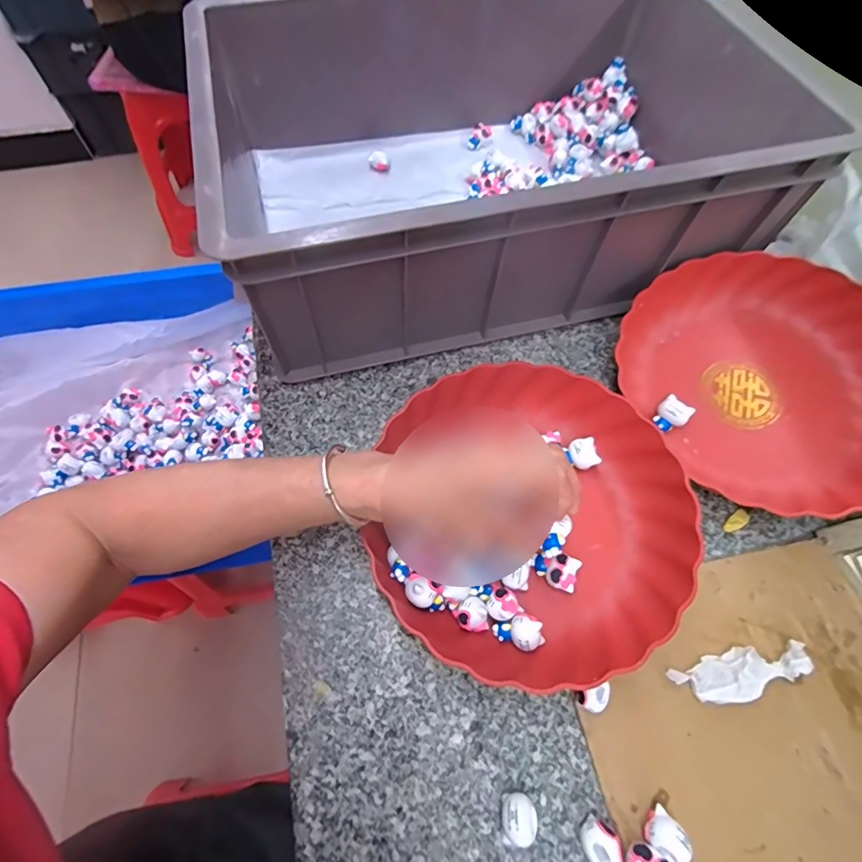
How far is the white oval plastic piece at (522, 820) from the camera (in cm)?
29.8
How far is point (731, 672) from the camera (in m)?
0.32
